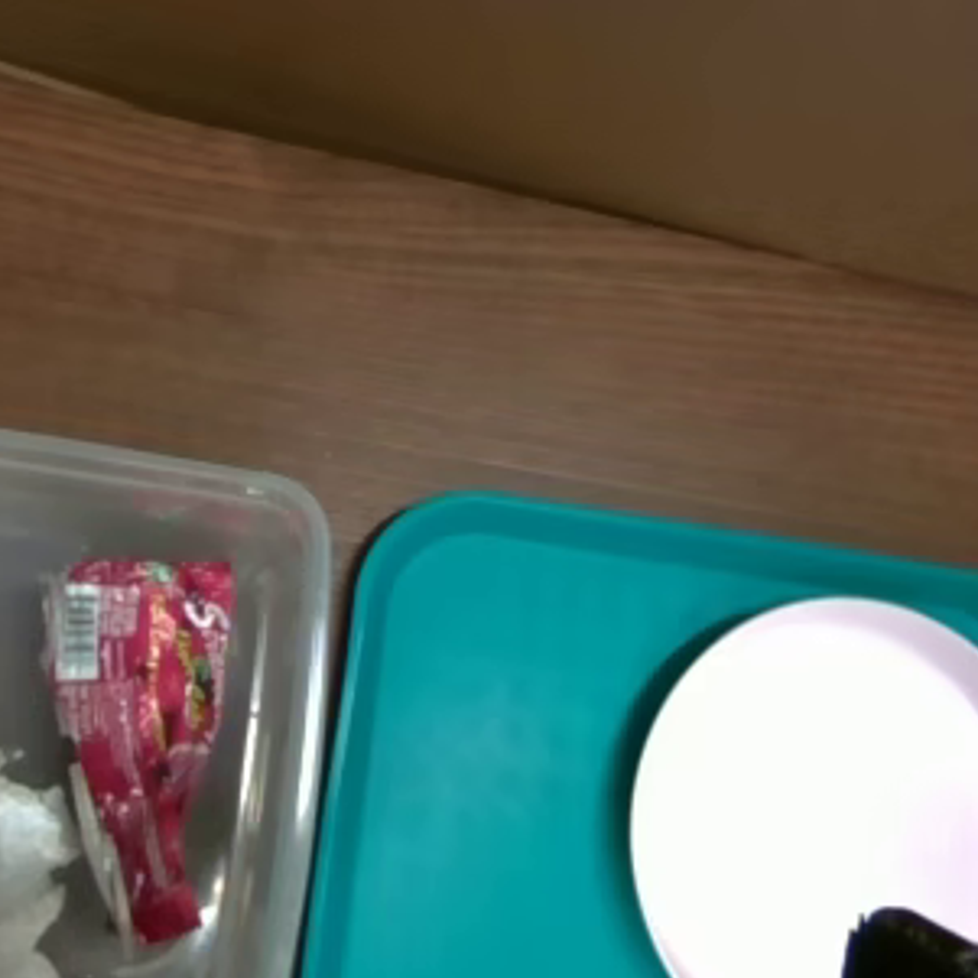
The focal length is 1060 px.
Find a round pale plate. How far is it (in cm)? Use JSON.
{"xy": [849, 771], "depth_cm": 43.1}
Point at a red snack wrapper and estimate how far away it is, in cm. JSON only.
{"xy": [134, 612], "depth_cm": 37.7}
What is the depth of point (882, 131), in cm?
37.2
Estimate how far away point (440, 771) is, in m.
0.411
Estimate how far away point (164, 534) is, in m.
0.360
